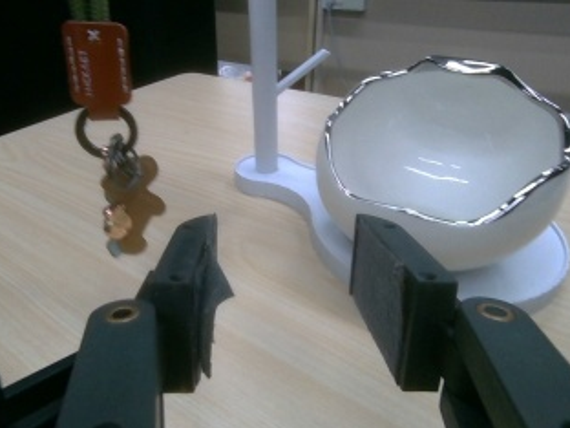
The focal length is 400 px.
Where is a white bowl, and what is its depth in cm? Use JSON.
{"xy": [444, 150], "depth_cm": 27.0}
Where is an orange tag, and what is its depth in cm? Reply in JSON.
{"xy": [95, 41], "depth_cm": 15.8}
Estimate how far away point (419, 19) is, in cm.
141.4
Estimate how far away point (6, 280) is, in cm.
26.7
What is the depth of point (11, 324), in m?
0.235
